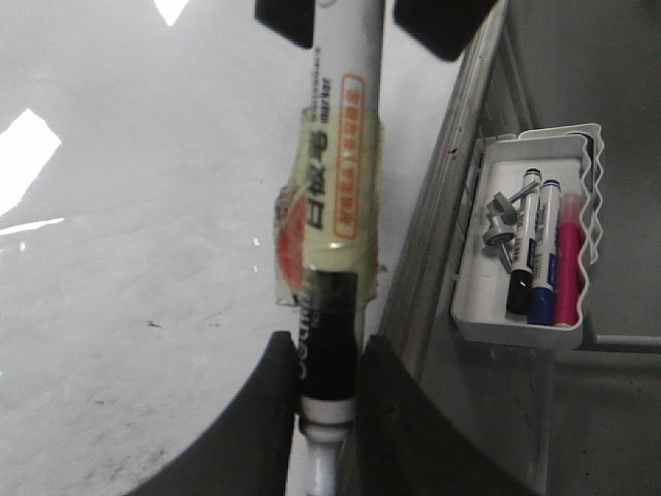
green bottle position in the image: no green bottle in view
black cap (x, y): (520, 292)
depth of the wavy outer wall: 37.9 cm
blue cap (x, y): (542, 305)
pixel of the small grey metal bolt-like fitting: (497, 220)
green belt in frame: no
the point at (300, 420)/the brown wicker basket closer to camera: not in the image
